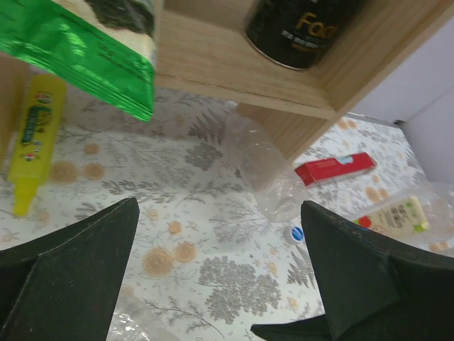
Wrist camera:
Distance from the fingertips to the bottle seen at column 40, row 121: 34 centimetres.
The side of the gripper that the dark tin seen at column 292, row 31 is on is the right.
Only counting the approach direction, the dark tin is forward of the fingertip plane by 22 centimetres.
